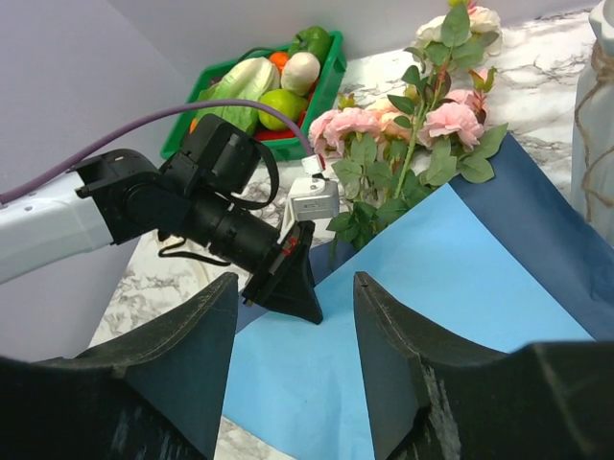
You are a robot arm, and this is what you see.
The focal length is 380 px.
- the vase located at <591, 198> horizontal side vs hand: right
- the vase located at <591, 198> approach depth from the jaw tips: 14 cm
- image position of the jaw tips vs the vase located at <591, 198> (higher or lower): lower
